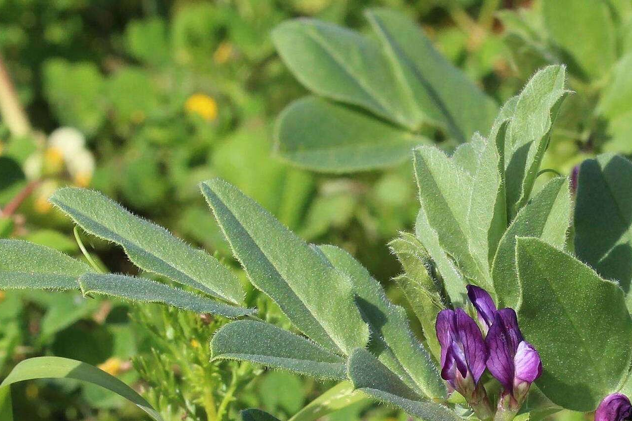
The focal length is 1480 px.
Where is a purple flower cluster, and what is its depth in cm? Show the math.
Location: (486, 354)
Edge pixels: (467, 284), (511, 418)
Size in the image = √((511 − 467)² + (418 − 284)²) = 141 px
Real size ≈ 2.4 cm
Depth = focal length × real size ÷ size in the image = 1480 × 2.4 ÷ 141 = 25.2 cm
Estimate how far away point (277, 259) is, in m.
0.272
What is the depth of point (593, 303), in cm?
26.0
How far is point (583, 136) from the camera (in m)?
0.403
